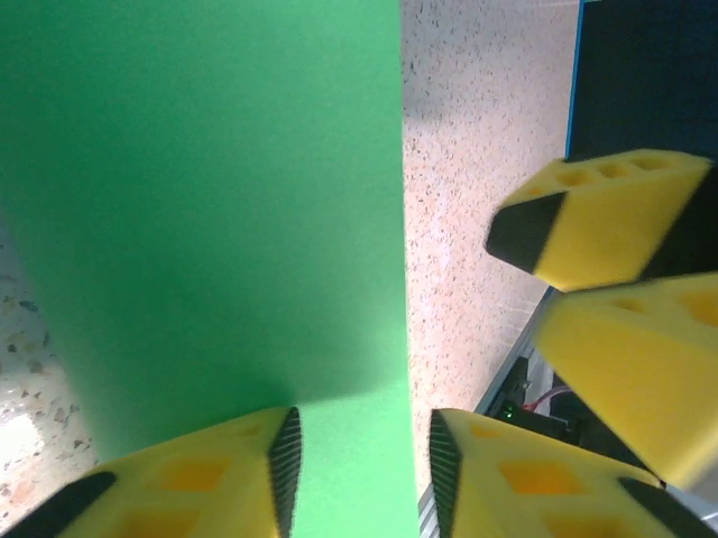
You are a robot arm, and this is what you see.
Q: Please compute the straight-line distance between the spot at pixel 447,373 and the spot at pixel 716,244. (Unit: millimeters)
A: 211
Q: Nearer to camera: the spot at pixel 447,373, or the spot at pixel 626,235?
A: spot at pixel 626,235
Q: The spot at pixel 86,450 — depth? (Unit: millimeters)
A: 112
